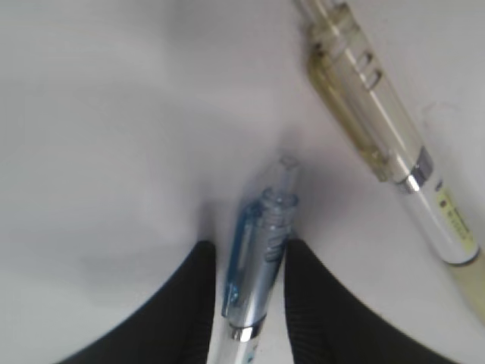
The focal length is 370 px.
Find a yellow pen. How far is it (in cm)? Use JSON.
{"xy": [379, 129], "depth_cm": 9.9}
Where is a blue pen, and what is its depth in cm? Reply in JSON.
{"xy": [253, 265], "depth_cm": 11.0}
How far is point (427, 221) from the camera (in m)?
0.12
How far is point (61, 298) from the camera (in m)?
0.12
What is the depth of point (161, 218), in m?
0.11
